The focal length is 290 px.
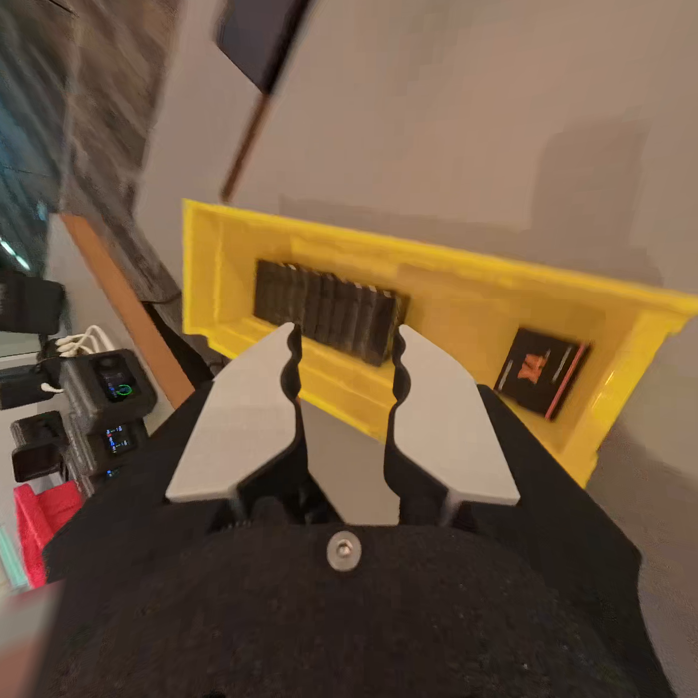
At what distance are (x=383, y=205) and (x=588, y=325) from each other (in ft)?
0.557

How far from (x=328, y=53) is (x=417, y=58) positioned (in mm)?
83

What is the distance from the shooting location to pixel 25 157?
2536 millimetres

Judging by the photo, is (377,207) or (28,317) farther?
(28,317)

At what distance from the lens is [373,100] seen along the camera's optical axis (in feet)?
0.758

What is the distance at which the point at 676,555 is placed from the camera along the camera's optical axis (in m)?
0.185

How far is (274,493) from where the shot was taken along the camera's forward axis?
0.069 meters

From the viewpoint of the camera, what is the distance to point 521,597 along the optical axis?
0.145ft

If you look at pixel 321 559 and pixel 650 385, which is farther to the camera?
pixel 650 385

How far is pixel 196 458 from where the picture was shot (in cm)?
6.7

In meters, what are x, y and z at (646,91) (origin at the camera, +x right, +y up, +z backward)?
(0.157, 0.136, -0.154)

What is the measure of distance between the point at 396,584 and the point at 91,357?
379 mm

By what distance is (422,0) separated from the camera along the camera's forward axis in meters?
0.201

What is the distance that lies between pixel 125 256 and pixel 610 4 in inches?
94.71

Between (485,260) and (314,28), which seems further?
(314,28)

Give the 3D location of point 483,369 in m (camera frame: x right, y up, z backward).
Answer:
(0.102, -0.016, -0.221)

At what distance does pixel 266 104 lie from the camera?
11.56 inches

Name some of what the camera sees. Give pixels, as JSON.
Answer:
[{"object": "yellow bin", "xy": [453, 264]}]
